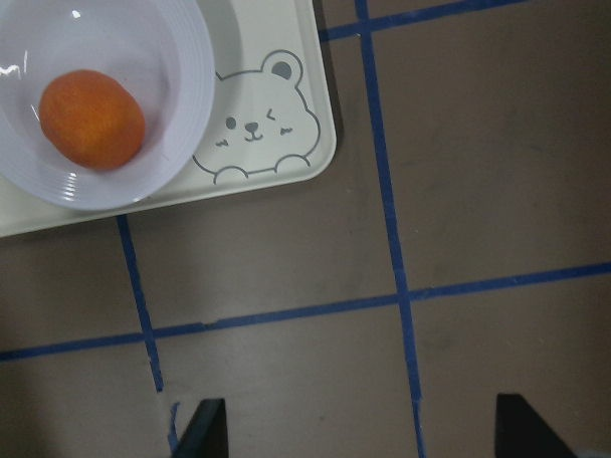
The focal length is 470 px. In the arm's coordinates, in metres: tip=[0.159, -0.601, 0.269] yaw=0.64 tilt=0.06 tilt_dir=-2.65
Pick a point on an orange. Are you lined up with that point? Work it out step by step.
Orange: pixel (92, 120)
Spot straight below the gripper: (356, 274)
Gap right in the image ≈ -0.195 m
Gap up in the image ≈ 0.134 m
Image right, in the arm's axes = (cos(yaw), sin(yaw)) = (cos(0.64), sin(0.64)) = (0.802, 0.597)
Image up, in the arm's axes = (-sin(yaw), cos(yaw)) = (-0.597, 0.802)
Move = gap right * image right + gap up * image up = -0.195 * (0.802, 0.597) + 0.134 * (-0.597, 0.802) = (-0.236, -0.009) m
Goal = tip + move = (0.159, -0.601) + (-0.236, -0.009) = (-0.077, -0.610) m
Distance to move = sqrt((-0.236)^2 + (-0.009)^2) = 0.236 m
Lined up (within 0.02 m)? 0.236 >= 0.02, so no
